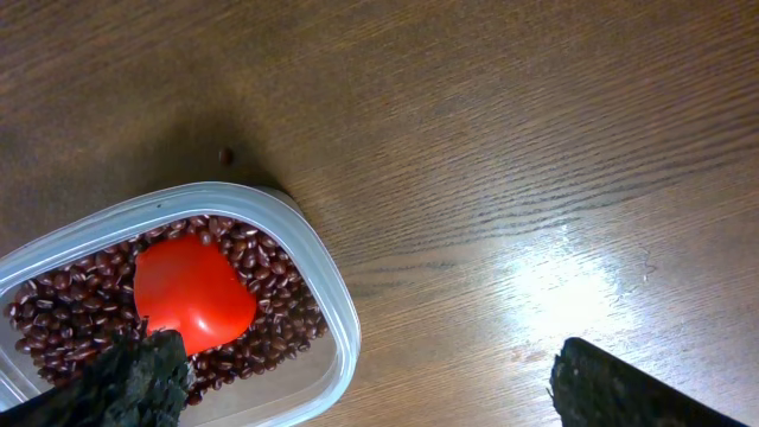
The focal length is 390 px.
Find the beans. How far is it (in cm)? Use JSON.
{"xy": [267, 301], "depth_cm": 19.0}
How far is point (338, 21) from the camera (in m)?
0.185
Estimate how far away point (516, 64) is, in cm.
19.3
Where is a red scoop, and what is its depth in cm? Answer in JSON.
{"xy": [189, 294], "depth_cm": 16.8}
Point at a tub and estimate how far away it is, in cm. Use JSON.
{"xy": [336, 295], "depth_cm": 15.6}
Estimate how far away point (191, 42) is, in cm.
18.6
